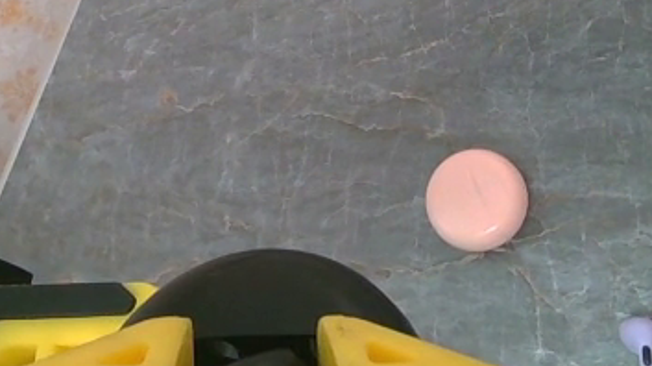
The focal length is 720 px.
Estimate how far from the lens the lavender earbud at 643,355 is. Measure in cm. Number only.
28.3
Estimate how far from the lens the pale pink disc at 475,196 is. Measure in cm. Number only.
34.2
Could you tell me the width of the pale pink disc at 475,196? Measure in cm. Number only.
4.9
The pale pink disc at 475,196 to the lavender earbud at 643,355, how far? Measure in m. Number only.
0.094
